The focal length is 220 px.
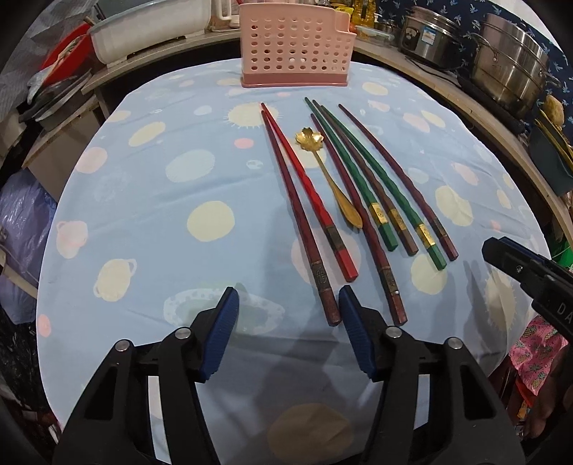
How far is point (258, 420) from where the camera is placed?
0.086m

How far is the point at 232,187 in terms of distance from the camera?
0.171 m

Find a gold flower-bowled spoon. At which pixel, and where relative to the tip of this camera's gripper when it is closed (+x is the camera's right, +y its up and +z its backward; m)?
(331,175), offset (0.039, 0.084, -0.054)

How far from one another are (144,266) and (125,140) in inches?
7.79

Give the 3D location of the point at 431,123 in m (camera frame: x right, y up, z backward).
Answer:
(0.243, 0.183, -0.278)

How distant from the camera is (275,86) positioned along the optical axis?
29.3 cm

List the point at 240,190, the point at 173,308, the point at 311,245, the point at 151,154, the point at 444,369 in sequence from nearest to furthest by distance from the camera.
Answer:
the point at 444,369
the point at 173,308
the point at 311,245
the point at 240,190
the point at 151,154

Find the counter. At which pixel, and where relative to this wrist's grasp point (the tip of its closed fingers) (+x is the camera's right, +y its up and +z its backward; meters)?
(143, 222), offset (-0.114, 0.043, -0.019)

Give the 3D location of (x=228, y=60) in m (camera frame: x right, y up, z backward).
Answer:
(-0.140, 0.413, -0.399)

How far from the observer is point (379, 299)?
12.8 cm

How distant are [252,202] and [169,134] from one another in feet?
0.506

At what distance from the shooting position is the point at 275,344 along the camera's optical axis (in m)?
0.111

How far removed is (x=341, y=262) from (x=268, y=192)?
0.077m

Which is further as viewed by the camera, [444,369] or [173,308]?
[173,308]

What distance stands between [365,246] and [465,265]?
0.322ft

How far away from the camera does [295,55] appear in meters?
0.258

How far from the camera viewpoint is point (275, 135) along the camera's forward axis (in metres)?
0.212

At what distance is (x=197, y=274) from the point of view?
131mm

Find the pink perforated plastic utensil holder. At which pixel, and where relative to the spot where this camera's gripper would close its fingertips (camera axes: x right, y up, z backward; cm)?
(295,47), offset (1.3, 31.4, -11.4)

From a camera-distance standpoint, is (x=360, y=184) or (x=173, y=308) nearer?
(x=173, y=308)
